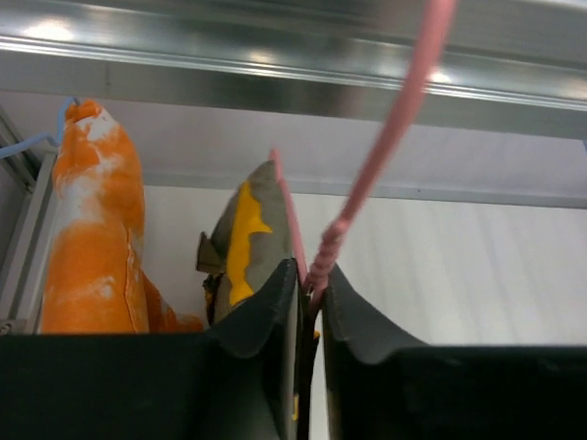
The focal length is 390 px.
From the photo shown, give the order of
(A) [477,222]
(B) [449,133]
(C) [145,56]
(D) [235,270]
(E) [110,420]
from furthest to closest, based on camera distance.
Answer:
(A) [477,222] > (B) [449,133] > (D) [235,270] > (C) [145,56] > (E) [110,420]

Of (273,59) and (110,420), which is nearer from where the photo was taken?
(110,420)

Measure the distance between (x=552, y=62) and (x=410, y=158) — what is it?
1.860ft

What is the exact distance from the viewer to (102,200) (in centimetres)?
26.6

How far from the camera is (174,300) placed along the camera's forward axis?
0.51m

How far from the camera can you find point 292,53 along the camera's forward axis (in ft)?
0.21

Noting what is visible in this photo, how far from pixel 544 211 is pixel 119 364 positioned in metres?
0.83

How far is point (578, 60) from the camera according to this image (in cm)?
6.9

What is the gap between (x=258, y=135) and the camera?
0.55m

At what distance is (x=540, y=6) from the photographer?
6.0 cm

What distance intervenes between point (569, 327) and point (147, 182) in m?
0.70

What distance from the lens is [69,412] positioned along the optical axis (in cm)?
3.2

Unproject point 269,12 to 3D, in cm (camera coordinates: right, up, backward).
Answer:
(-0.4, 3.3, -6.1)

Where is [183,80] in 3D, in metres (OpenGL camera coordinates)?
(-0.018, 0.023, -0.064)

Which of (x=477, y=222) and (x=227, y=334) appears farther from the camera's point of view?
(x=477, y=222)

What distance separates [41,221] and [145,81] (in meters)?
0.57

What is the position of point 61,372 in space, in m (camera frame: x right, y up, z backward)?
(-0.020, -0.013, -0.034)

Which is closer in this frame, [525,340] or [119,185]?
[119,185]

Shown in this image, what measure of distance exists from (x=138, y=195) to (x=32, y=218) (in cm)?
30.5

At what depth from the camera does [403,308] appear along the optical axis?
561mm

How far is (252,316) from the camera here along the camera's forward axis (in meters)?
0.09

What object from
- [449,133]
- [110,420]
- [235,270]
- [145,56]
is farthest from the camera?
[449,133]

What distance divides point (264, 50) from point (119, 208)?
0.26m
